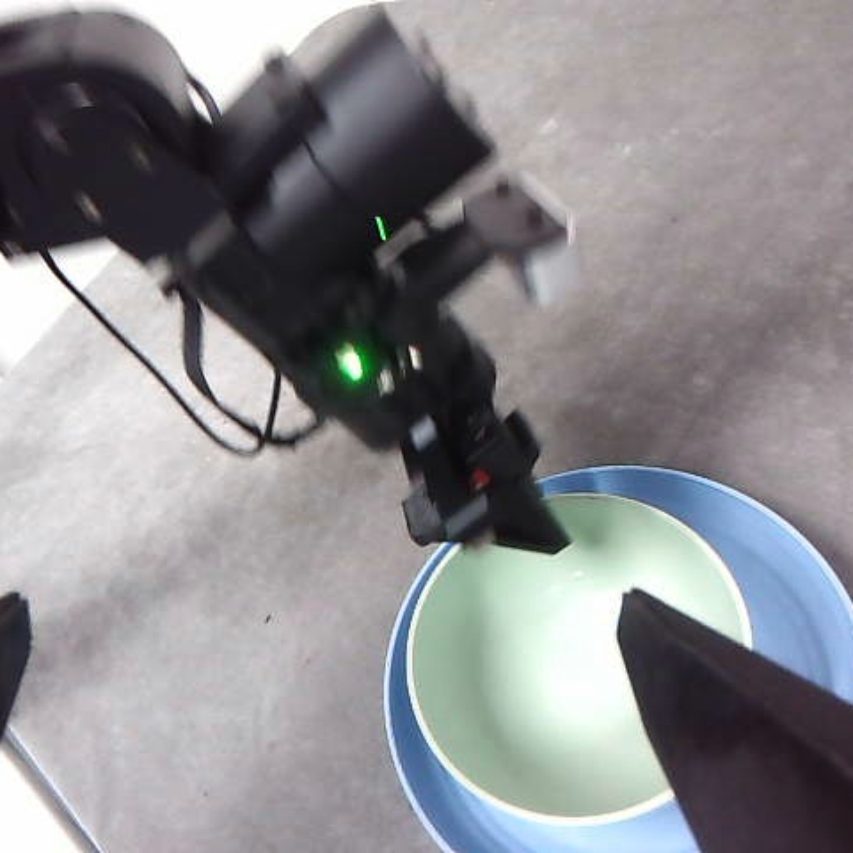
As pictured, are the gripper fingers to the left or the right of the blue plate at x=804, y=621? Left
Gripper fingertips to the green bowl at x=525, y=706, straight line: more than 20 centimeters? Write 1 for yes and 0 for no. 1
